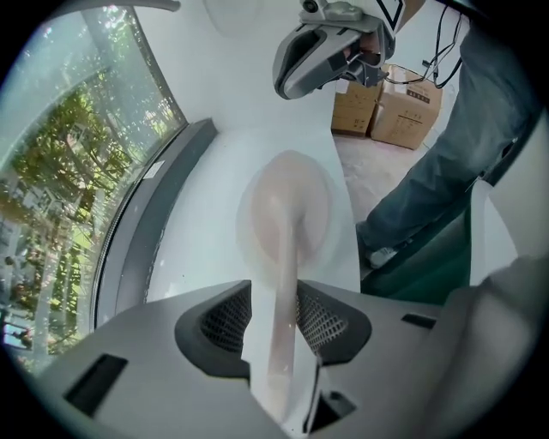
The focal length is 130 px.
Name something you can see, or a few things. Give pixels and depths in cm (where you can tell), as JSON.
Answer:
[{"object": "smooth white ledge", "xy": [206, 179], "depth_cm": 21.1}, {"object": "window", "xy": [69, 189]}]

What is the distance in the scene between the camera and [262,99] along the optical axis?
22.1 cm

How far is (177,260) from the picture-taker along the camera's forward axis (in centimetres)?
15.1

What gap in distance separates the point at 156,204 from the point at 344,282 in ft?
0.906

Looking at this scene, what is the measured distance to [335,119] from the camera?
0.894m

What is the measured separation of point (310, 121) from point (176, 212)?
1.106 feet

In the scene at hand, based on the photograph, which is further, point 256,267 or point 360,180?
point 360,180

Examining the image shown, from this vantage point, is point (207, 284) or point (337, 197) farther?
point (337, 197)

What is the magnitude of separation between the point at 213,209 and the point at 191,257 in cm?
7.5

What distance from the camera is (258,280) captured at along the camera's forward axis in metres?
0.133

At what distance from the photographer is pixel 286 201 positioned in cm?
11.4

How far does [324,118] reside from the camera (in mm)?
244

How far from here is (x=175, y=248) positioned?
6.27 inches

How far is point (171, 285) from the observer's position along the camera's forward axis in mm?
136

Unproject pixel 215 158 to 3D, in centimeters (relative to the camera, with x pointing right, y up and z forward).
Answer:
(-12.1, 12.4, 23.8)

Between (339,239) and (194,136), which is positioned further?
(194,136)

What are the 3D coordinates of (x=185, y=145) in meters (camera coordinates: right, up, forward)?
(-0.173, 0.143, 0.202)

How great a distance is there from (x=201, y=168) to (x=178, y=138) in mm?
109
